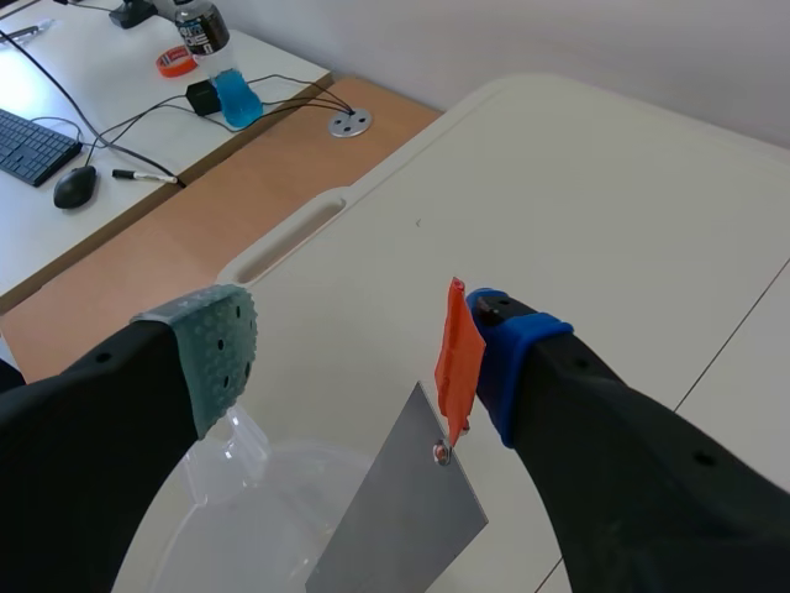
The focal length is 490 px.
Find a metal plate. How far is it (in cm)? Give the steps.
Pixel: (343, 126)
Edge pixels: (329, 129), (370, 117)
Apparent size = √((370 - 329)² + (129 - 117)²) = 43 px
Actual size ≈ 7.3 cm
Depth = focal length × actual size / apparent size = 490 × 7.3 / 43 = 83.2 cm
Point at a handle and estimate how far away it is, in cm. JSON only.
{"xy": [303, 225], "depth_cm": 38.9}
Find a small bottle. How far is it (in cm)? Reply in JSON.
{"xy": [204, 31], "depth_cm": 72.3}
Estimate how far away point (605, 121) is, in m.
0.39
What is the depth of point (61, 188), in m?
0.80
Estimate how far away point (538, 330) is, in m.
0.10
